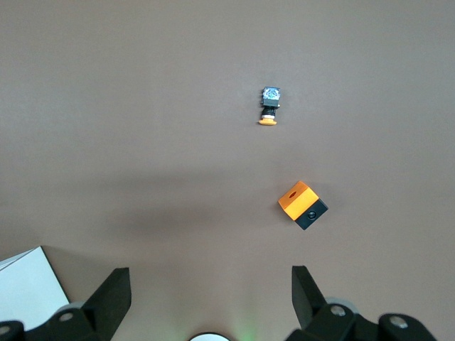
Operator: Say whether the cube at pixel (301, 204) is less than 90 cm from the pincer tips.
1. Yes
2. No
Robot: 1. Yes
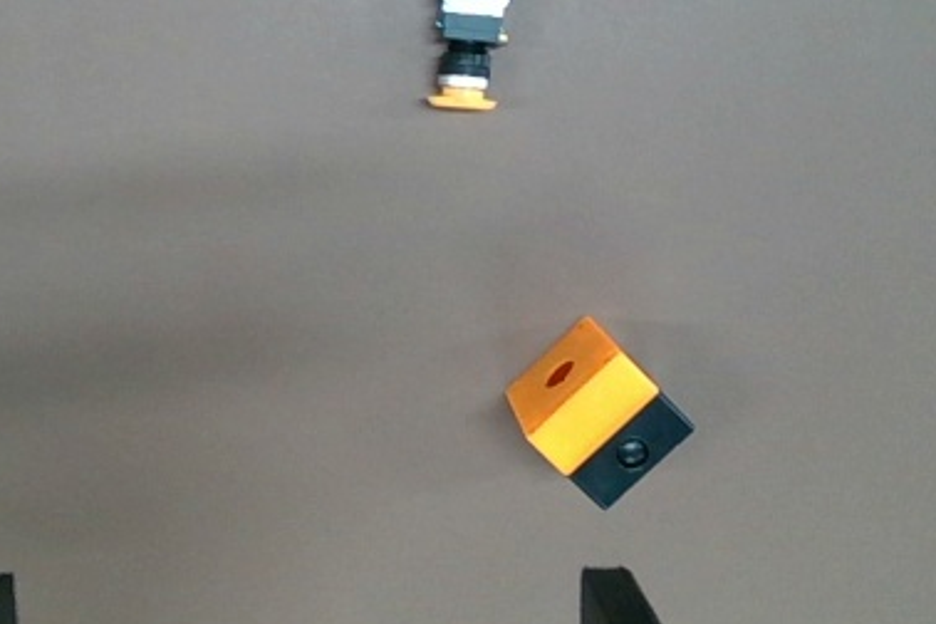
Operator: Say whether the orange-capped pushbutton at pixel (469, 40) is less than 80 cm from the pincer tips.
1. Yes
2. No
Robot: 1. Yes
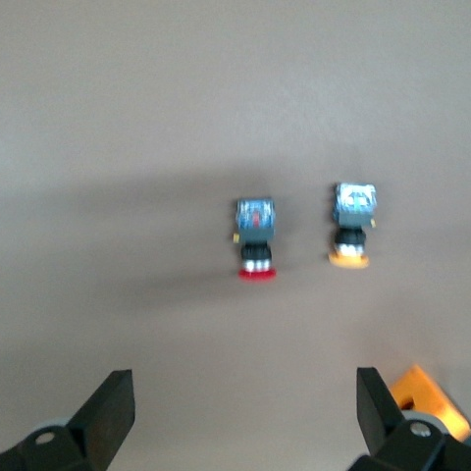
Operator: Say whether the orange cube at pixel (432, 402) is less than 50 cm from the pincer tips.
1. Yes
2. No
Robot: 1. Yes
